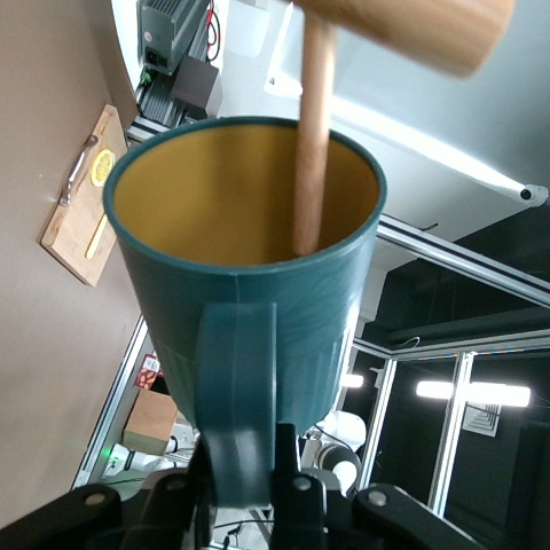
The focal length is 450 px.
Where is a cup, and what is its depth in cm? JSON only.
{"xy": [251, 321], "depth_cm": 9.8}
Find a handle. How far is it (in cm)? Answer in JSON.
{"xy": [320, 33], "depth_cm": 11.8}
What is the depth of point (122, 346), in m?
1.720
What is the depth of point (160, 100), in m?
0.850
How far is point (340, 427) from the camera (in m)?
1.119
